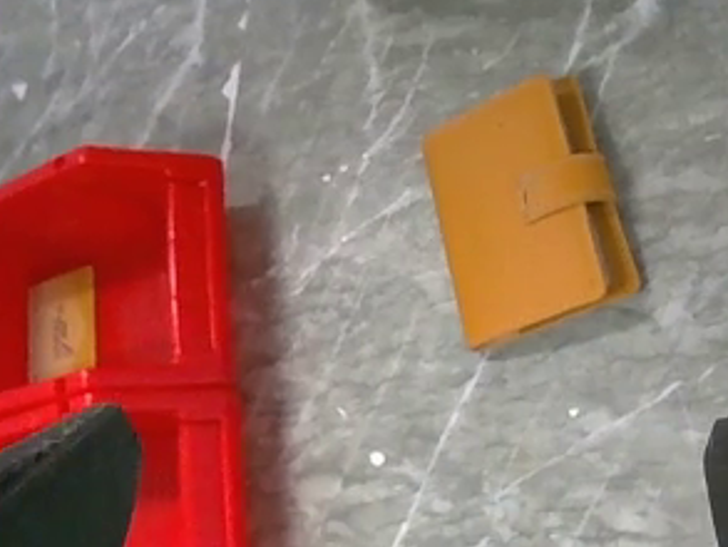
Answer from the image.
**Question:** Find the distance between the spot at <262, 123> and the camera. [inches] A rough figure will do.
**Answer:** approx. 21 inches

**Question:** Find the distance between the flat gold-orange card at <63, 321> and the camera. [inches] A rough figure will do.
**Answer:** approx. 23 inches

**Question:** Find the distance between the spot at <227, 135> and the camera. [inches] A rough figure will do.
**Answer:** approx. 22 inches

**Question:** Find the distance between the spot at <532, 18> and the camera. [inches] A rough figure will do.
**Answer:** approx. 18 inches

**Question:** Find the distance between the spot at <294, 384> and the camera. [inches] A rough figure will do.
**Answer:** approx. 19 inches

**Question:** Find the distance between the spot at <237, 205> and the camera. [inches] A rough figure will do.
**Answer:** approx. 21 inches

